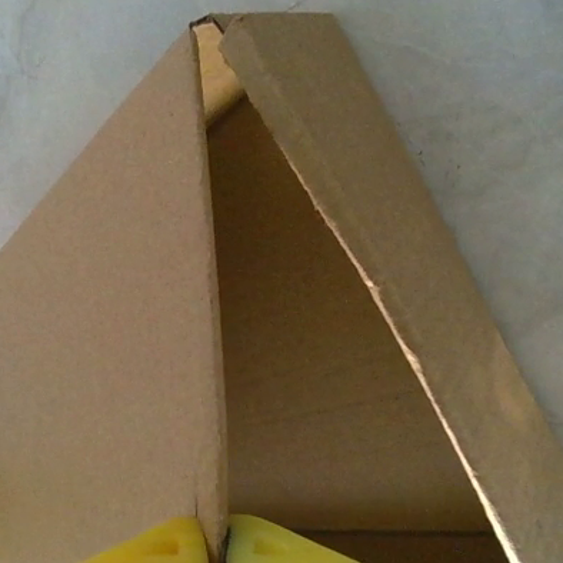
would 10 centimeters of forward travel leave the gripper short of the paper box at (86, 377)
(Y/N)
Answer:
N
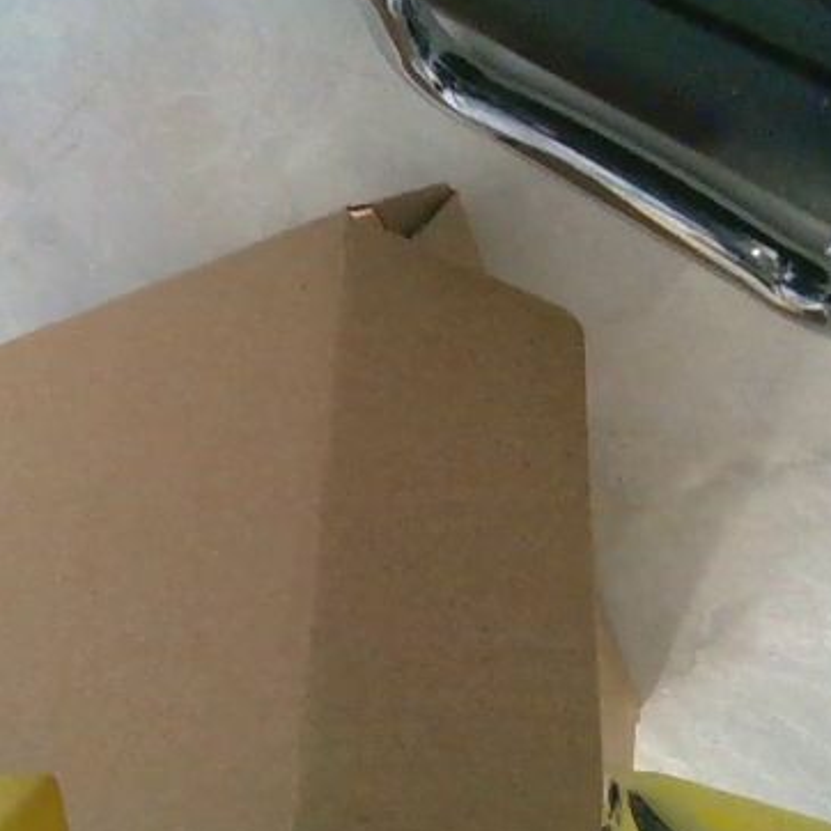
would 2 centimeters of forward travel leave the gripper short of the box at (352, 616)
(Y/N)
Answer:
Y
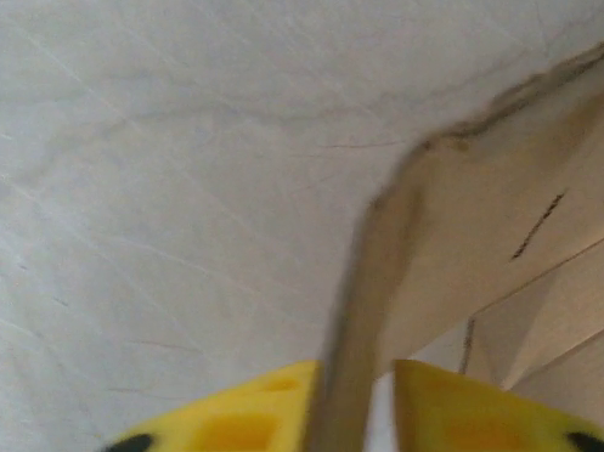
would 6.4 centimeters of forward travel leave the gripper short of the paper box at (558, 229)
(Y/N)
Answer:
Y
